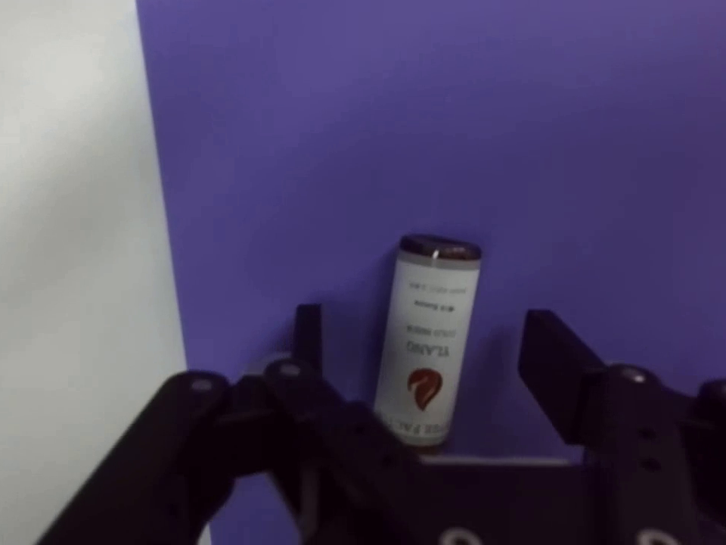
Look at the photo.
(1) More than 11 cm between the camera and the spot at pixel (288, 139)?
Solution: Yes.
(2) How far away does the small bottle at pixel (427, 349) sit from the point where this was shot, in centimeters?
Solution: 15.8 cm.
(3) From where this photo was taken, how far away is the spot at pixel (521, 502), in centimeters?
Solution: 8.9 cm.
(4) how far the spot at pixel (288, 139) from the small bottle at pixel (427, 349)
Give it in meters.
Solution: 0.073 m.
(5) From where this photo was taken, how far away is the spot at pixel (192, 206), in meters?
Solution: 0.162 m.
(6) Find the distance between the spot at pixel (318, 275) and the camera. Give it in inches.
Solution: 6.8 in.
